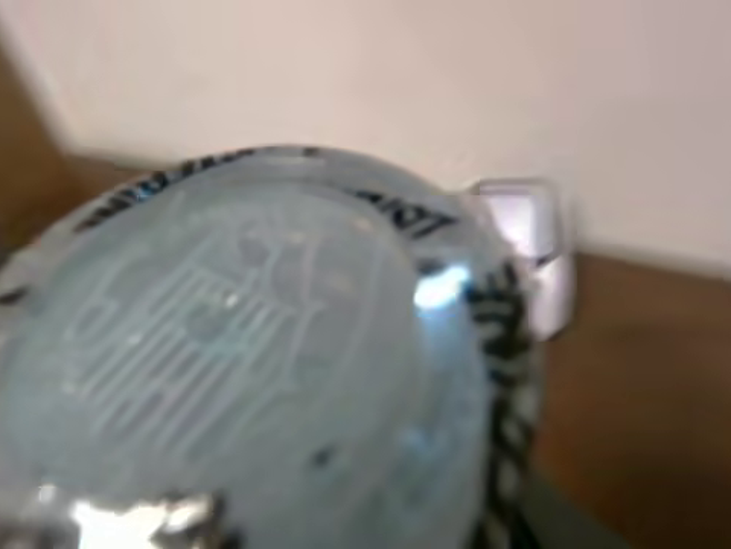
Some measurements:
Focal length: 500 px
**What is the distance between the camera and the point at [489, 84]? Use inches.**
Roughly 16.7 inches.

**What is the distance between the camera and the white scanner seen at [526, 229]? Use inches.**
Roughly 16.4 inches.

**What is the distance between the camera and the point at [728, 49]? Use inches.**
Roughly 13.2 inches.

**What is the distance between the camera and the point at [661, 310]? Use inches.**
Roughly 17.4 inches.

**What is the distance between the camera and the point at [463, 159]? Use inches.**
Roughly 19.0 inches.

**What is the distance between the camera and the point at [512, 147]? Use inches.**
Roughly 17.7 inches.

